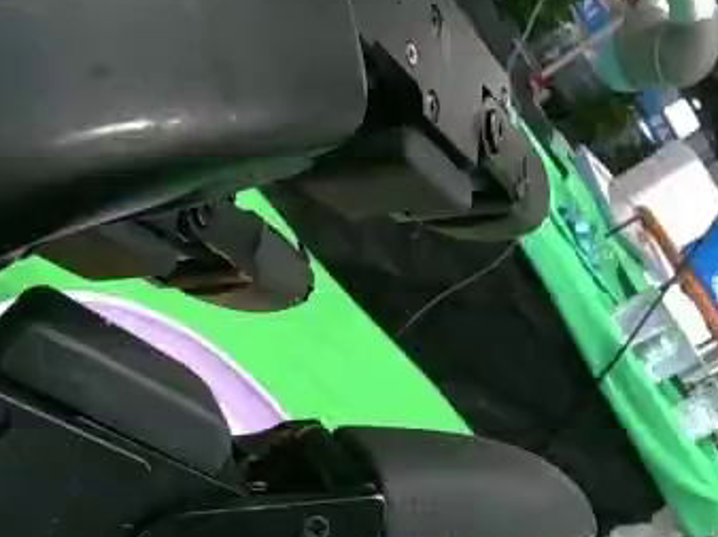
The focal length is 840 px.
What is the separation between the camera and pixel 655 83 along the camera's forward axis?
1.534 meters

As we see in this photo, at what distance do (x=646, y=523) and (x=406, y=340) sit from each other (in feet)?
1.213

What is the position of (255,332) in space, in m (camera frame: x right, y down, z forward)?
(-0.049, 0.031, 0.403)

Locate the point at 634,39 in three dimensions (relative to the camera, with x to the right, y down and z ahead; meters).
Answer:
(0.495, -0.411, 1.542)

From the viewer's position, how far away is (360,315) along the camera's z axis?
52.9 centimetres

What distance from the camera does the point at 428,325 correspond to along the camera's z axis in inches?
35.69

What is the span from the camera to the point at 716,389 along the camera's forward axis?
957mm

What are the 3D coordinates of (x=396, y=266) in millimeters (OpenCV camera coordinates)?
(39, -1, 885)

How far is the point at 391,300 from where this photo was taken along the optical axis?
901 mm

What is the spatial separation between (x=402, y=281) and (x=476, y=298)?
0.265ft

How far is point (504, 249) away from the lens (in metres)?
0.864

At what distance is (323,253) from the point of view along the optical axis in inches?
35.05

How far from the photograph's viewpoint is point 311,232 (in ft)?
2.896

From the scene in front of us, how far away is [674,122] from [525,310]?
4800mm

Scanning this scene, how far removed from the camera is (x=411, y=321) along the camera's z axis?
2.970 feet
